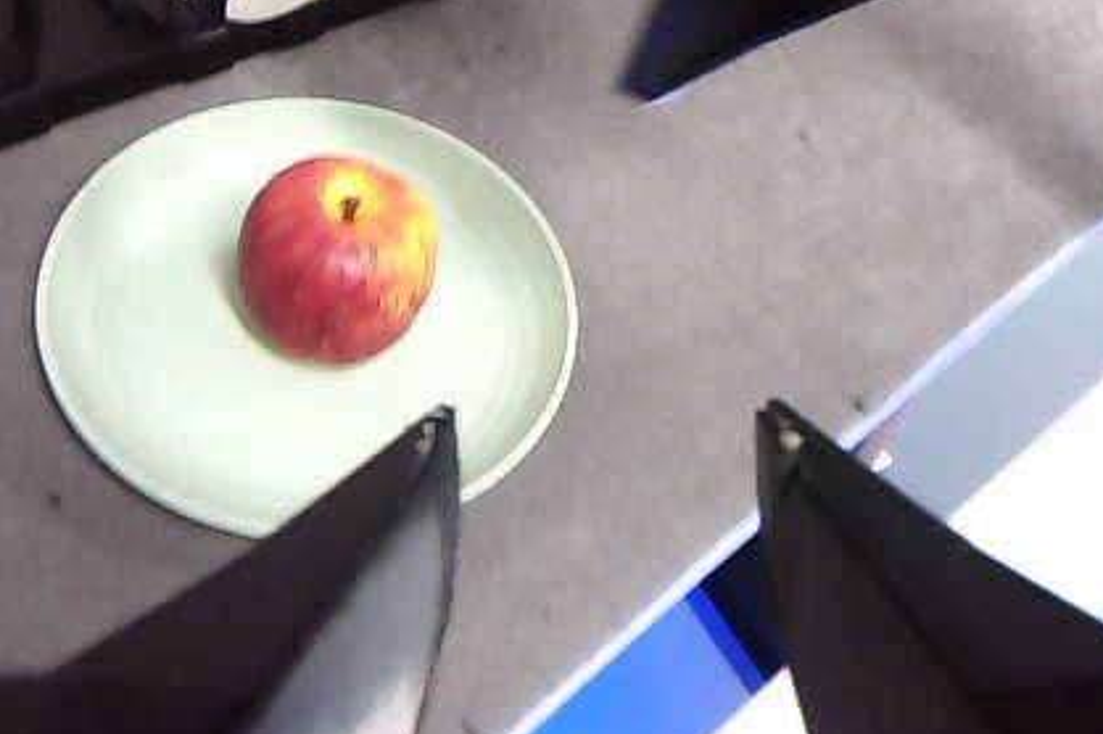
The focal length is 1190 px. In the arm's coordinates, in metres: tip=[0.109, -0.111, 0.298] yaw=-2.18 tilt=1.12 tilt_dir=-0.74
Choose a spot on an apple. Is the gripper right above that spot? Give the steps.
Apple: pixel (339, 260)
Where the gripper would land: below the picture
Gap right in the picture ≈ -0.038 m
Gap up in the picture ≈ 0.201 m
Picture right, in the arm's axes = (cos(yaw), sin(yaw)) = (cos(-2.18), sin(-2.18)) = (-0.572, -0.820)
Picture up, in the arm's axes = (-sin(yaw), cos(yaw)) = (0.820, -0.572)
Move = gap right * picture right + gap up * picture up = -0.038 * (-0.572, -0.820) + 0.201 * (0.820, -0.572) = (0.187, -0.084) m
Target = tip + move = (0.109, -0.111) + (0.187, -0.084) = (0.296, -0.195) m
Distance to move = sqrt(0.187^2 + (-0.084)^2) = 0.205 m
Lined up (within 0.02 m)? 0.205 >= 0.02, so no
